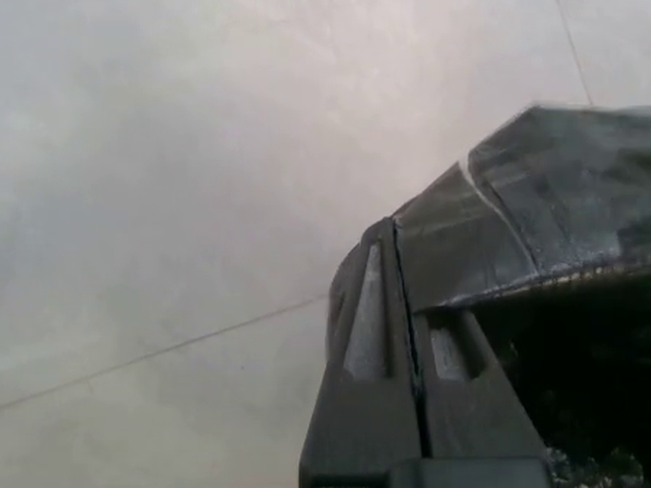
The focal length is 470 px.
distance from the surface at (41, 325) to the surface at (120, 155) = 167 millimetres.
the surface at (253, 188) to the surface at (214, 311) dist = 118 millimetres.
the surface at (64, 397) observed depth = 429 millimetres.
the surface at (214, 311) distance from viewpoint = 436 millimetres.
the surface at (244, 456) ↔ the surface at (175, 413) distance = 74 millimetres.
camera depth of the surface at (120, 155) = 439 millimetres.
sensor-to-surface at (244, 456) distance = 428 millimetres.
